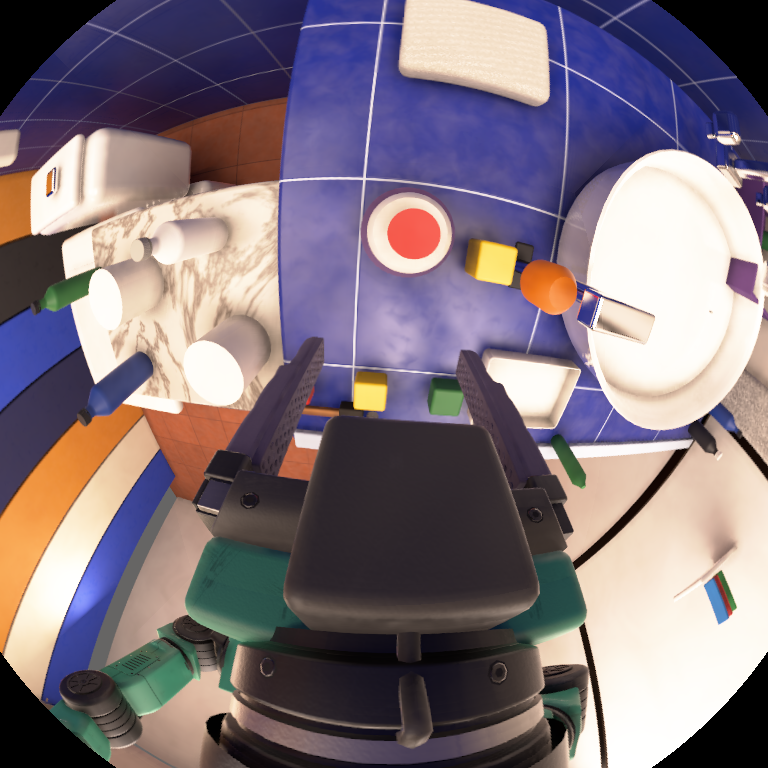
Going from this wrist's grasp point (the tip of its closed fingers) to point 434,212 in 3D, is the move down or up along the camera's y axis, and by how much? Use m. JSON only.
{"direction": "up", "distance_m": 0.155}

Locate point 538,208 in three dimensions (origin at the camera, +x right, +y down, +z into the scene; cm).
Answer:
(21.7, -24.7, 30.2)

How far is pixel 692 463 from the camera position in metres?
0.522

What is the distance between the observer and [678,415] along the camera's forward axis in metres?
0.374

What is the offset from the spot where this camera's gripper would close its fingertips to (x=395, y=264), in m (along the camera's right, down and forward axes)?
(0.007, -0.107, 0.107)

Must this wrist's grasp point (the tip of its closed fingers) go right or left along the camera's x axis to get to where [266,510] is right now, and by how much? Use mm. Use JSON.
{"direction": "left", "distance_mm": 30}

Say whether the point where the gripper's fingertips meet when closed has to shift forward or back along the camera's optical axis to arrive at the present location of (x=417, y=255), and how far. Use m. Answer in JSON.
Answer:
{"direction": "forward", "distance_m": 0.060}

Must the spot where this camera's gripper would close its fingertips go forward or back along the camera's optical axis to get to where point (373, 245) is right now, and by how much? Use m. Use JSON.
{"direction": "forward", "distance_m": 0.100}

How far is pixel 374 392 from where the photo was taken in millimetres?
420

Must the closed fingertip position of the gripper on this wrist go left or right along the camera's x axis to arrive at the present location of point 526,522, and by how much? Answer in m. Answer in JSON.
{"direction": "right", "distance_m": 0.029}

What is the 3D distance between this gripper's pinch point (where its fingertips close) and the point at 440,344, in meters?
0.268

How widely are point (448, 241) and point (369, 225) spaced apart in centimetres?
8.4

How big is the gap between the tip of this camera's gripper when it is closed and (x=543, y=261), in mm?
148

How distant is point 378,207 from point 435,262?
0.275 feet

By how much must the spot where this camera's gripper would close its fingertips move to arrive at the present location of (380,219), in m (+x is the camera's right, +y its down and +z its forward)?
(-0.008, -0.148, 0.082)

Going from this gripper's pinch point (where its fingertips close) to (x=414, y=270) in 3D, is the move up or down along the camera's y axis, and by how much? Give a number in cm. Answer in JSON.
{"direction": "up", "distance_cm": 10.3}

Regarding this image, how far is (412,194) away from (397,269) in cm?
8.4

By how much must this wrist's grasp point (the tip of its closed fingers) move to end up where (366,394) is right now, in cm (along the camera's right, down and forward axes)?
(-3.1, 3.3, 25.5)

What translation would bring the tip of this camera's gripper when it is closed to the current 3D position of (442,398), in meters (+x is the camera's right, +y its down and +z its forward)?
(0.085, 0.039, 0.255)

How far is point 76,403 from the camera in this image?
0.988 meters
